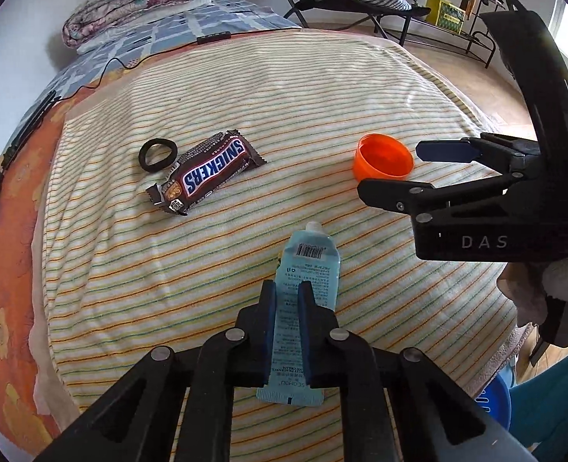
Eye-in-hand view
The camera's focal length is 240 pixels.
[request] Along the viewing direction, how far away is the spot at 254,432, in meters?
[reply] 0.100 m.
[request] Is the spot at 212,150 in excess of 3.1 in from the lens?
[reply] Yes.
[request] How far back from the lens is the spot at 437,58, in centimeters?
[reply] 116.6 cm.
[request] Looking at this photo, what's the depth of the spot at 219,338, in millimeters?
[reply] 73 mm.
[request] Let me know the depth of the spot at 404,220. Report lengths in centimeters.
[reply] 16.0 cm.
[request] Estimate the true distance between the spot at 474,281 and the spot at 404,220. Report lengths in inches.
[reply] 3.1 in.
